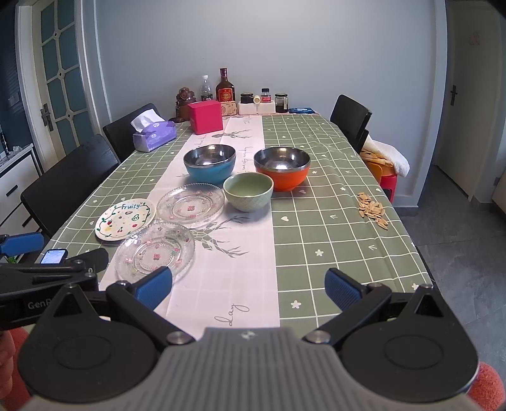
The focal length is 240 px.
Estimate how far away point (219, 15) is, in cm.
89.9
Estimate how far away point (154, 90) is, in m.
1.15
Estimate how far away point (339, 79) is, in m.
1.08
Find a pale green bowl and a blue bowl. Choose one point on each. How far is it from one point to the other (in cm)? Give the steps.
Pale green bowl: at (245, 186), depth ~ 50.6 cm
Blue bowl: at (211, 164), depth ~ 51.0 cm
Difference in the image plane ~ 8.9 cm
Depth difference = 51.0 - 50.6 = 0.4 cm
Distance = sqrt(difference in the image plane**2 + depth difference**2) = sqrt(8.9**2 + 0.4**2) = 8.9 cm
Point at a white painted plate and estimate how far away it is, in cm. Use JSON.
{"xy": [125, 217], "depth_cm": 47.9}
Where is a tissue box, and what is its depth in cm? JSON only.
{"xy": [206, 119], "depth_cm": 89.2}
